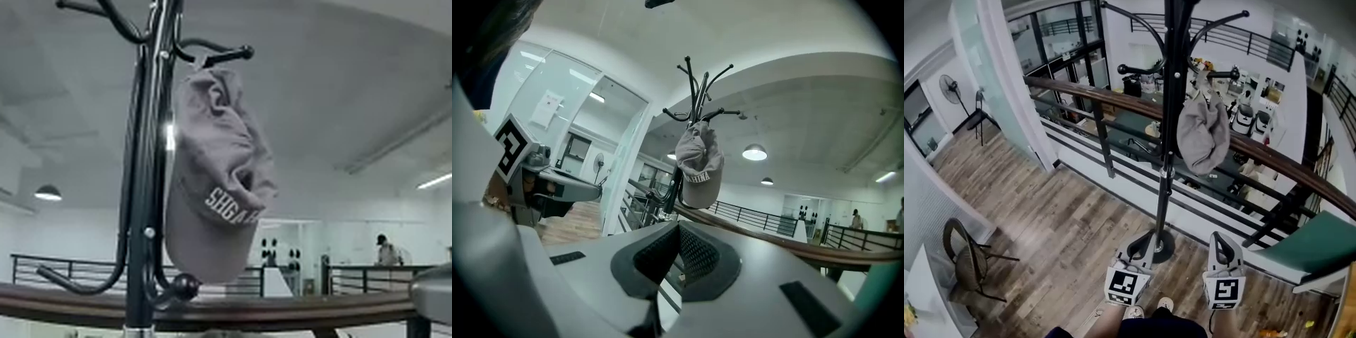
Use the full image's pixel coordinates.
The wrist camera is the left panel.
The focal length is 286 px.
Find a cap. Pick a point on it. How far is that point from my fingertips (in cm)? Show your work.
Where the fingertips would meet: at (236, 327), depth: about 11.0 cm
Cap: at (217, 177), depth: about 28.1 cm
Forward = object depth - fingertip depth = 28.1 - 11.0 = 17.1 cm
Right of the fingertips: about -0.7 cm
Down from the fingertips: about -7.2 cm
Total distance = sqrt(forward^2 + right^2 + down^2) = sqrt(17.1^2 + (-0.7)^2 + (-7.2)^2) = 18.6 cm
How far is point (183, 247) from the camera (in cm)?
33.5
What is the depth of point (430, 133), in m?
4.28
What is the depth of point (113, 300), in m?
0.62
